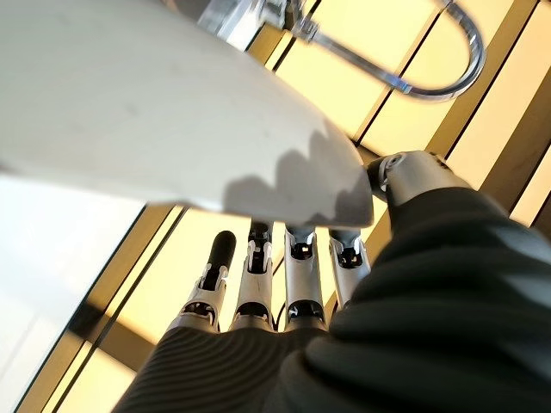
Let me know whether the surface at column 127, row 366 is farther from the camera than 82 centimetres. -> nope
